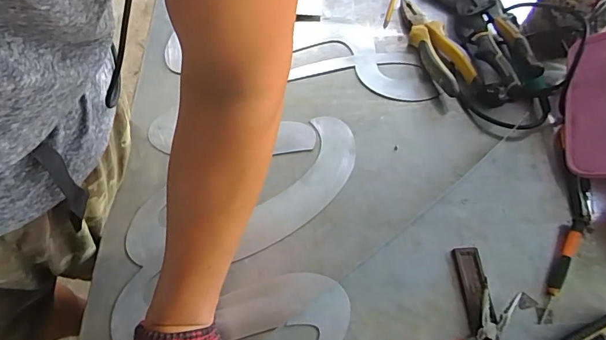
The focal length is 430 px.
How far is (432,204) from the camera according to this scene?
0.54m

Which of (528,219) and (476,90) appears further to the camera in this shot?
(476,90)

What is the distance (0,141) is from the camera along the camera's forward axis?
10.99 inches

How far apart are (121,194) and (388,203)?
0.34m

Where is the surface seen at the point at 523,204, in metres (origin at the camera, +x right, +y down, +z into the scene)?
(0.269, 0.042, 0.552)

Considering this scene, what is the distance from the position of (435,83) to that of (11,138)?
528 millimetres

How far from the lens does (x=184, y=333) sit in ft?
1.25

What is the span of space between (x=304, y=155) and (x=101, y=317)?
316mm

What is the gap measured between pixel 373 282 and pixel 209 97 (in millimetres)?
319

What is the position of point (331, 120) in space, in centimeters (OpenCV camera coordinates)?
(3.6, -6.9, 59.1)

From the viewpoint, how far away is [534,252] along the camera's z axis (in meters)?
0.53

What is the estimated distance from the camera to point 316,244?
522 mm

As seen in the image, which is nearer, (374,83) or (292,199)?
(292,199)

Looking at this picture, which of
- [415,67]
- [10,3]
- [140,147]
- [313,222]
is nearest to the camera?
[10,3]

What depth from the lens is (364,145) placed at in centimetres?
58.1

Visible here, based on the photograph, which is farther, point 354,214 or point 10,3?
point 354,214

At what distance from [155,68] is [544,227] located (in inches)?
22.20

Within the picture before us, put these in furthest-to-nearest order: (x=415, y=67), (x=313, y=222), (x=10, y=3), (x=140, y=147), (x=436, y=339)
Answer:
(x=415, y=67)
(x=140, y=147)
(x=313, y=222)
(x=436, y=339)
(x=10, y=3)

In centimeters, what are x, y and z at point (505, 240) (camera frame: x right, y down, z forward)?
(23.8, 8.4, 53.1)

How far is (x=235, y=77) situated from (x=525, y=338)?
0.43 meters

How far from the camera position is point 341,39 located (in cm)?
66.4

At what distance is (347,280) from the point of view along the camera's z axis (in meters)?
0.50

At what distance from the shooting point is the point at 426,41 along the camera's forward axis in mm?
633
